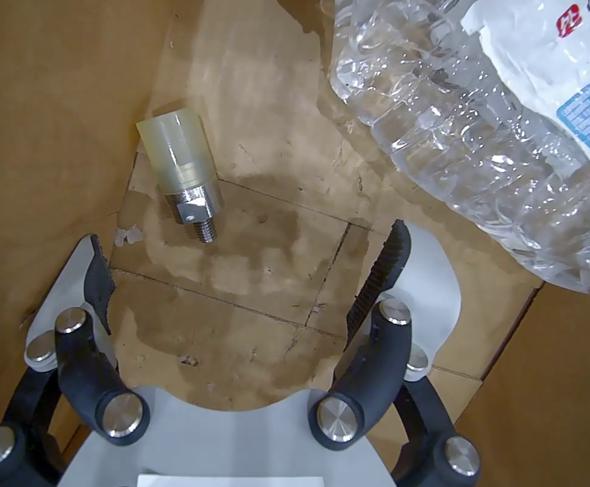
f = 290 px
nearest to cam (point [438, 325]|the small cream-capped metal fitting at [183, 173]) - point [438, 325]
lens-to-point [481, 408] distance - 18.1cm
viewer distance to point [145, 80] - 10.9cm
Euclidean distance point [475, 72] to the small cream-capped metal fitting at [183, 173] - 10.7cm
